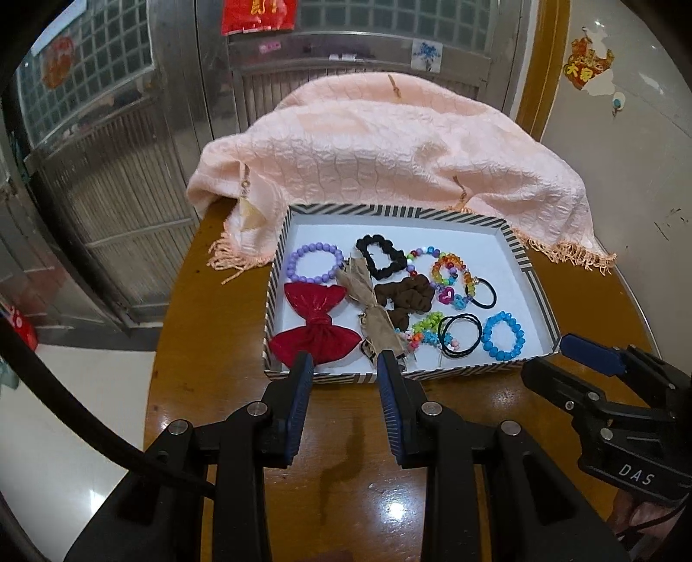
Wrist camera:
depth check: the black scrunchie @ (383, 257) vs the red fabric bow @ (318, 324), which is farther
The black scrunchie
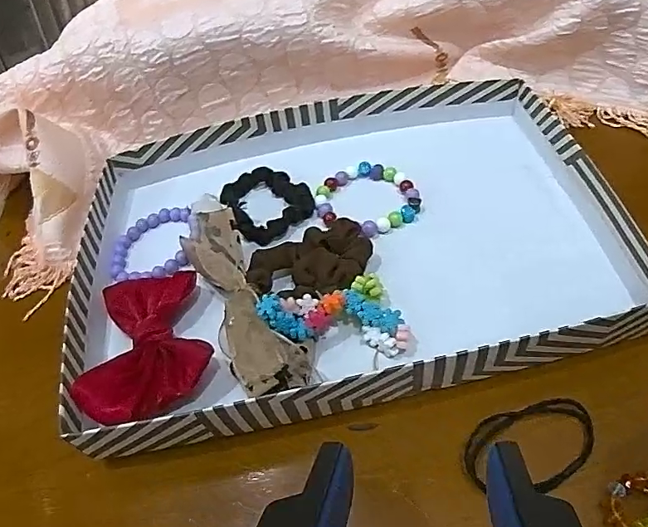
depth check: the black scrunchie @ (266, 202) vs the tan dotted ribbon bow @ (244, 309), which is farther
The black scrunchie
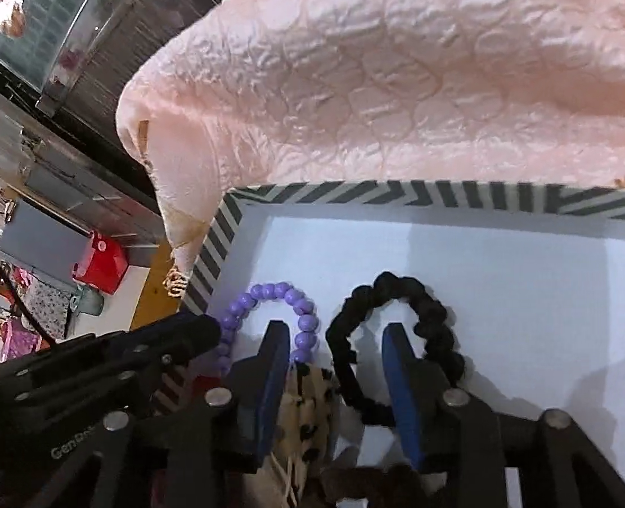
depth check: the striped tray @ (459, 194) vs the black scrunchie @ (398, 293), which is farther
The black scrunchie
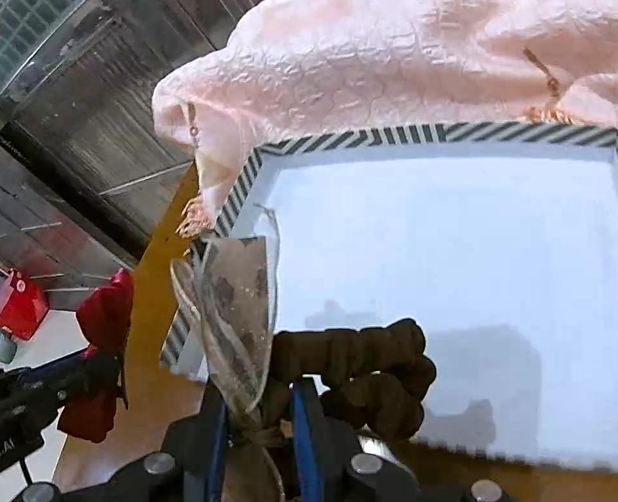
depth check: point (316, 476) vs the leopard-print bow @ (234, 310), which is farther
The leopard-print bow @ (234, 310)
